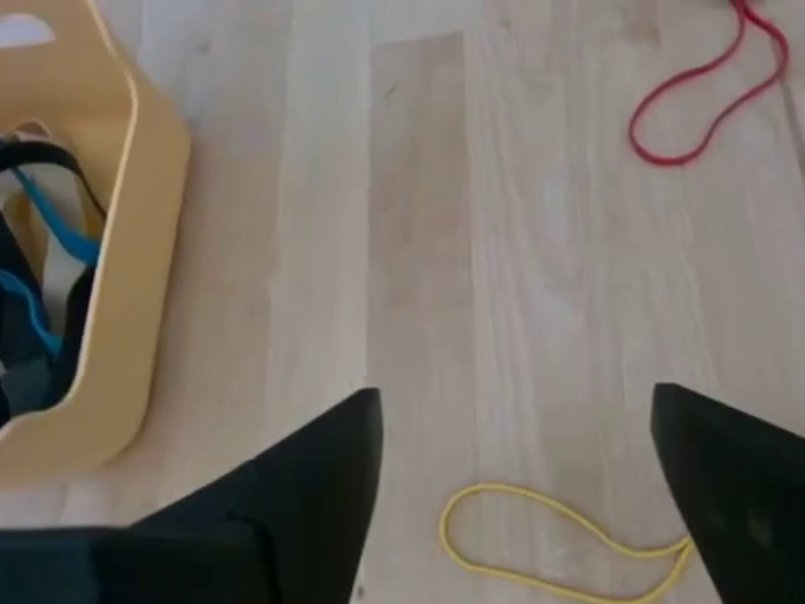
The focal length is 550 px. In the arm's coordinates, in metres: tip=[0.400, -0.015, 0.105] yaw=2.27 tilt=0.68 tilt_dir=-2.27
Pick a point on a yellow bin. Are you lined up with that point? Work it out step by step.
Yellow bin: at (44, 69)
Going straight down, the gripper lands at: (530, 443)
Offset right in the picture ≈ -0.220 m
Offset up in the picture ≈ 0.172 m
Picture right, in the arm's axes = (cos(yaw), sin(yaw)) = (cos(2.27), sin(2.27)) = (-0.644, 0.765)
Picture up, in the arm's axes = (-sin(yaw), cos(yaw)) = (-0.765, -0.644)
Move = offset right · picture right + offset up · picture up = -0.220 · (-0.644, 0.765) + 0.172 · (-0.765, -0.644) = (0.010, -0.279) m
Goal = tip + move = (0.400, -0.015) + (0.010, -0.279) = (0.410, -0.294) m
Length of the move = √(0.010² + (-0.279)²) = 0.279 m
Lined up (within 0.02 m)? 0.279 ≥ 0.02, so no
